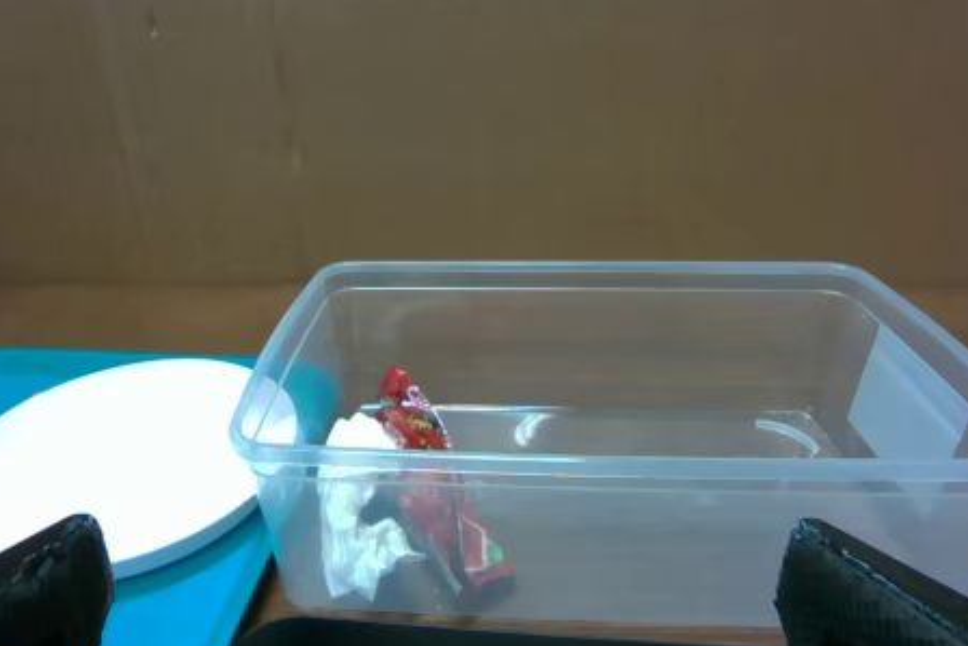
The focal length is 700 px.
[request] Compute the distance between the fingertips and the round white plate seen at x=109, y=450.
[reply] Distance is 0.375 metres.
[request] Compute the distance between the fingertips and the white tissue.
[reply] Distance is 0.207 metres.
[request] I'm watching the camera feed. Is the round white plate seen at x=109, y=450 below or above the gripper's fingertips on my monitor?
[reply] The round white plate seen at x=109, y=450 appears above the gripper's fingertips in the image.
